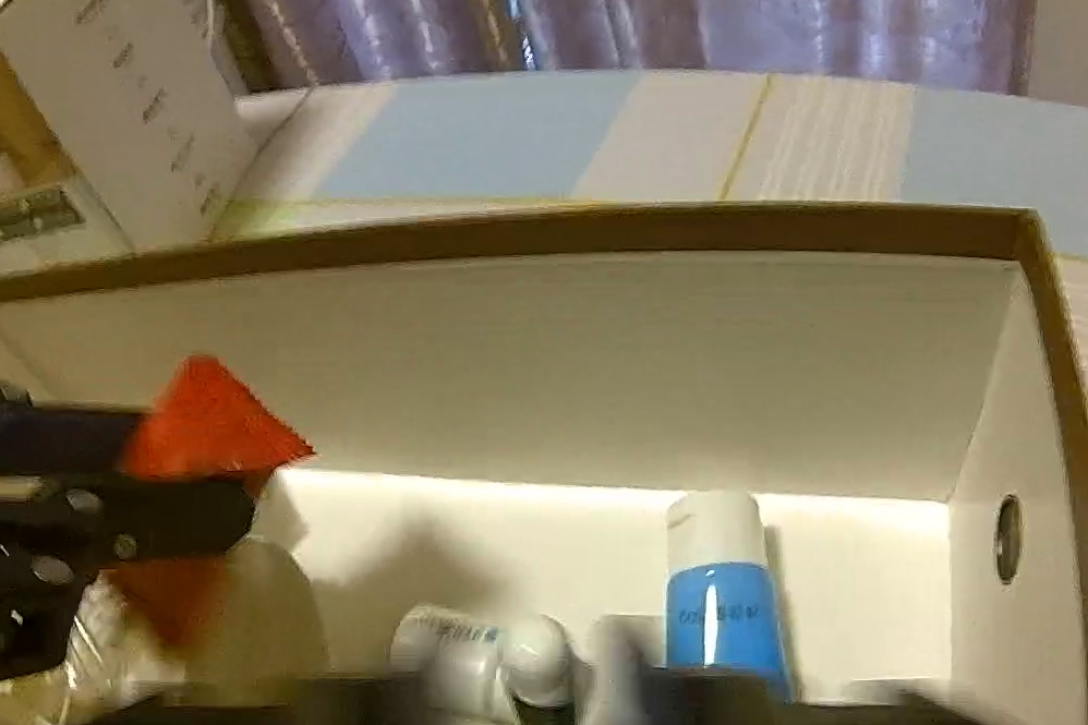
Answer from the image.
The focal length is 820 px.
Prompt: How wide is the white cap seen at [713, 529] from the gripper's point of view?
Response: 2.7 centimeters.

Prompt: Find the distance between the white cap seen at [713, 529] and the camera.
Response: 22.0 centimeters.

